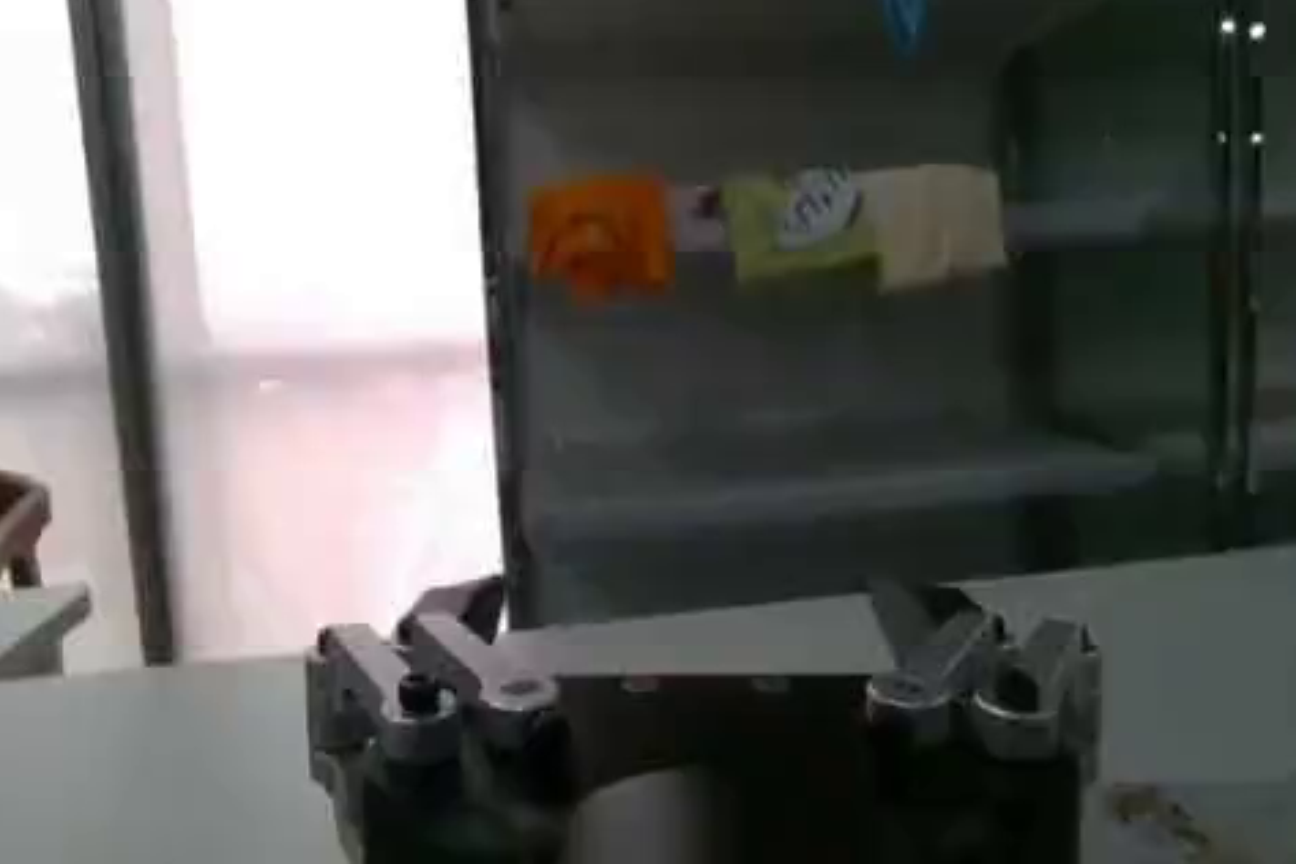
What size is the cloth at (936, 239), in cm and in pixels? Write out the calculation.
Real size ≈ 15.5 cm
Opposite edges: (925, 166), (942, 279)
Size in pixels = √((942 - 925)² + (279 - 166)²) = 114 px
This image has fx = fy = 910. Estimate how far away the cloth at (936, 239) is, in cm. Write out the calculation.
Depth = focal length · real size / size in pixels = 910 · 15.5 / 114 = 123.7 cm
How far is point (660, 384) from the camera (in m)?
1.546
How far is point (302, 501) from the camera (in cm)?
171.5
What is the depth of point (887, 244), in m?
1.185
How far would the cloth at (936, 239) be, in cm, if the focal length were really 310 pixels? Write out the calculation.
Depth = focal length · real size / size in pixels = 310 · 15.5 / 114 = 42.1 cm
